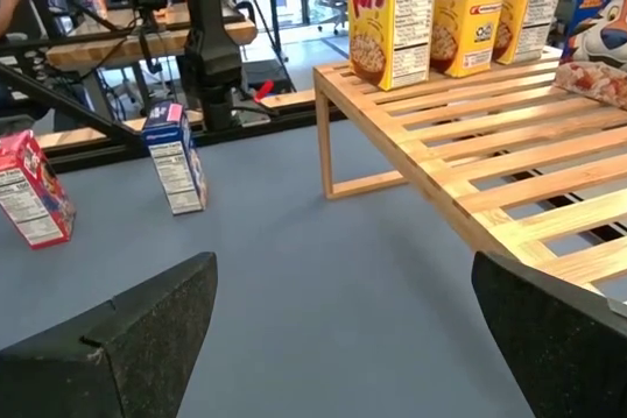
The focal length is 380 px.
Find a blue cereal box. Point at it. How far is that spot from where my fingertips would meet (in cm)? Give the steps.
Where the fingertips would meet: at (355, 271), depth ≈ 10.9 cm
Blue cereal box: at (166, 132), depth ≈ 42.9 cm
Forward = object depth - fingertip depth = 42.9 - 10.9 = 32.0 cm
Right of the fingertips ≈ -18.4 cm
Down from the fingertips ≈ -10.3 cm
Total distance = √(forward² + right² + down²) = √(32.0² + (-18.4)² + (-10.3)²) = 38.3 cm
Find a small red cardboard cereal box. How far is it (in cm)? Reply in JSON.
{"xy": [11, 164], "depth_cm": 39.5}
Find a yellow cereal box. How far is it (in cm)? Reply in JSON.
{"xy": [388, 22], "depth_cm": 29.4}
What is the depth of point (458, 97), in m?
0.309
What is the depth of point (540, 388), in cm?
8.0
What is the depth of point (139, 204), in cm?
52.3
